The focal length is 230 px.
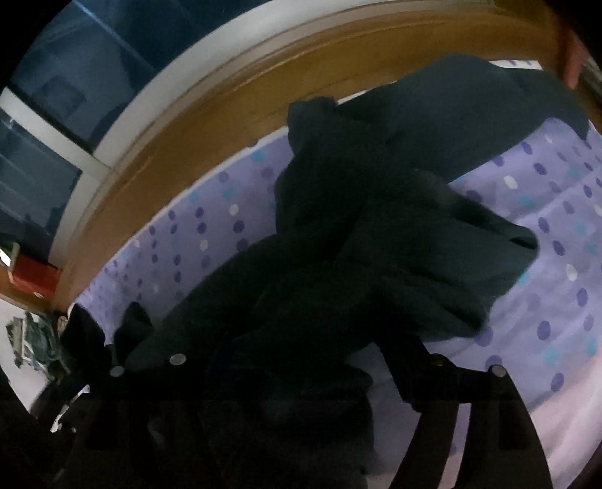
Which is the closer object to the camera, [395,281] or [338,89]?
[395,281]

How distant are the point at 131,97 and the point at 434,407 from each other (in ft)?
1.277

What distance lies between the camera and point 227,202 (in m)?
0.183

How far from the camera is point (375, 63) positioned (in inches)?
5.18

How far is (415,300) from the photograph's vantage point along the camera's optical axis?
10.4cm

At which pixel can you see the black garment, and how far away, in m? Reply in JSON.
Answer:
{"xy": [376, 233], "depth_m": 0.117}

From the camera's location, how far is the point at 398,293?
106 mm

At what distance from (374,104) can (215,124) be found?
0.128 meters

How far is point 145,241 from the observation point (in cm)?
22.5

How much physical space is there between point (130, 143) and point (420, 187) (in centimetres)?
32.8

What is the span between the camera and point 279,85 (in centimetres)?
14.3

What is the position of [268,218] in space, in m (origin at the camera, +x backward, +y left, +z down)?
(-0.161, 0.024, -0.023)

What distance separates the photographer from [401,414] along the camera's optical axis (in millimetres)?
129

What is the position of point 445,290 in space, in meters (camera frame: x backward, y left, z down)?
(-0.103, -0.075, 0.021)

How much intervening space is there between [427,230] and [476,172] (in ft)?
0.276

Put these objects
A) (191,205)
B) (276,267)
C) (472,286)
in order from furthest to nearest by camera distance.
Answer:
1. (191,205)
2. (276,267)
3. (472,286)

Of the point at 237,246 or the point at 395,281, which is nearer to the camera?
the point at 395,281

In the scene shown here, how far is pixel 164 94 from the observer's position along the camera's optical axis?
0.617ft
